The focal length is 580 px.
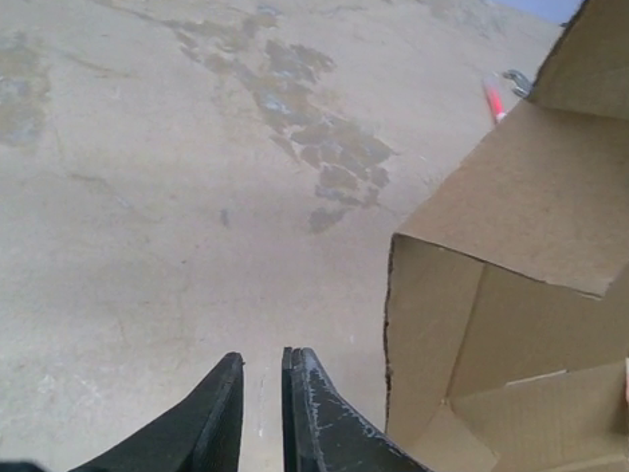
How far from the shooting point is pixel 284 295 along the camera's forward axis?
0.29 m

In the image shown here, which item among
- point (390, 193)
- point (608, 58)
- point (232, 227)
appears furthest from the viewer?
point (390, 193)

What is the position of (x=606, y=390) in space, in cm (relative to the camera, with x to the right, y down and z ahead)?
(14.0, 7.4, 27.4)

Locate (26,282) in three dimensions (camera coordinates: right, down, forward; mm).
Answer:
(-119, 19, 233)

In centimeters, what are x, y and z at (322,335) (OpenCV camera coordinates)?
(0.4, 5.1, 29.3)

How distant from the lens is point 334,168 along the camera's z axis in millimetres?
372

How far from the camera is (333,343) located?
0.29m

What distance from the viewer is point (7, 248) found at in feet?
0.77

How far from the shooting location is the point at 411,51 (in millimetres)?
518

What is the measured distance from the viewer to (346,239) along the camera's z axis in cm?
34.1

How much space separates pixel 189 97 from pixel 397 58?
223mm

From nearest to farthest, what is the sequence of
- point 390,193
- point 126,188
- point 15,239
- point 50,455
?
point 50,455 → point 15,239 → point 126,188 → point 390,193

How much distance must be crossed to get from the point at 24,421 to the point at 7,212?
9.2 cm

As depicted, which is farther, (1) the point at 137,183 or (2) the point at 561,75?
(1) the point at 137,183

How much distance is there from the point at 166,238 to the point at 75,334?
67mm

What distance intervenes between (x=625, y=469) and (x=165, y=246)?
0.25 meters

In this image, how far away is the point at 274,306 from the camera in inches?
11.33

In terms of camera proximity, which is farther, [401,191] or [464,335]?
[401,191]

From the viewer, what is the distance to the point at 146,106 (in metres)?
0.32

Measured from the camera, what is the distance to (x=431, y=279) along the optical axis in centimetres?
15.3

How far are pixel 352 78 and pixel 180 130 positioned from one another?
0.17 m

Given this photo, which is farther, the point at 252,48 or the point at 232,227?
the point at 252,48

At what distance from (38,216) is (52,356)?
66mm
